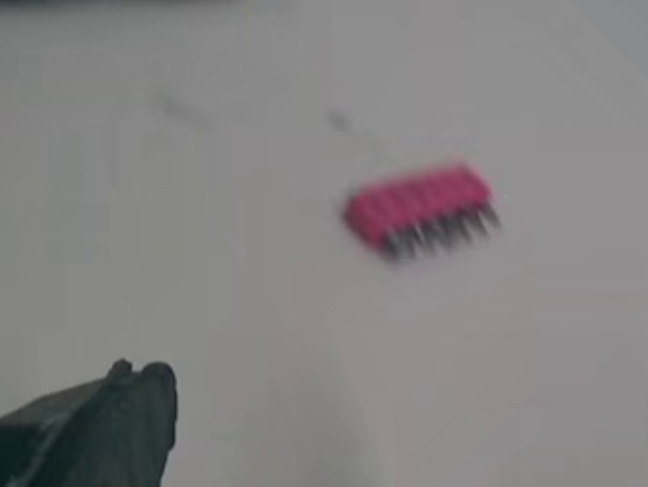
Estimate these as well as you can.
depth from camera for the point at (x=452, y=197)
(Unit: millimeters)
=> Its depth is about 209 mm.
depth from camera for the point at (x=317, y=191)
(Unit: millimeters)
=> Its depth is about 200 mm.
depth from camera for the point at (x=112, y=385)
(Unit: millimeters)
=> Its depth is about 85 mm.
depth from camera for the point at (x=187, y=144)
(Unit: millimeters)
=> Its depth is about 203 mm.
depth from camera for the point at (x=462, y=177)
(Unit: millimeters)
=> Its depth is about 217 mm.
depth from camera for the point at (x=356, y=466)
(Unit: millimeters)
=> Its depth is about 141 mm.
